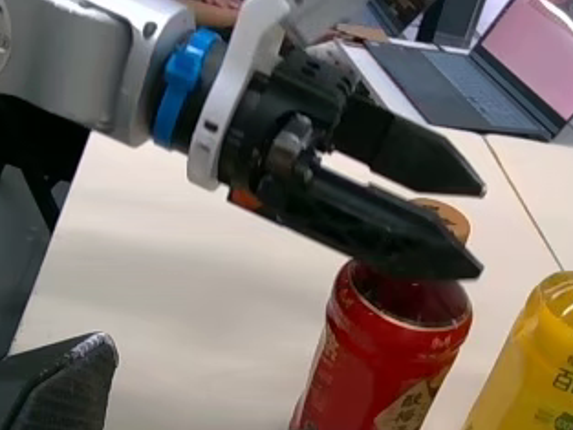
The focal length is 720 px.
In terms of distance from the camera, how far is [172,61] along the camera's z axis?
284mm

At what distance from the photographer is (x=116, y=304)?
446 millimetres

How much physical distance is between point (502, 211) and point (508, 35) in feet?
2.299

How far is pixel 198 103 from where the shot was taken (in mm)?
285

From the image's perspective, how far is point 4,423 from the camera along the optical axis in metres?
0.069

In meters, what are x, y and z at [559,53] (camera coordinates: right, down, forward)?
(0.423, -0.248, 1.121)

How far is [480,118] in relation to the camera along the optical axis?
105.9 centimetres

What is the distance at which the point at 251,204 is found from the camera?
0.962 feet

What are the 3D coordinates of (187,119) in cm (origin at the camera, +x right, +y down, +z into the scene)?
(-3.9, -3.7, 28.8)

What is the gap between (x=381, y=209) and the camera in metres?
0.275

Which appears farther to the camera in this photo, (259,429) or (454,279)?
(259,429)

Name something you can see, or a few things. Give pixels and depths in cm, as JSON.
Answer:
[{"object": "red bottle", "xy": [381, 381], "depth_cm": 30.8}]

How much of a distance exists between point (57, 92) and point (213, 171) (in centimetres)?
6.9

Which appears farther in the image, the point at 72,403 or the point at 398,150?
the point at 398,150

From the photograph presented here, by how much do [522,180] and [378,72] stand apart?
0.534 metres

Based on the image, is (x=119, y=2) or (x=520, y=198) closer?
(x=119, y=2)

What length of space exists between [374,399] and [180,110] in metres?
0.150

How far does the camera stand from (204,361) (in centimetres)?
41.9
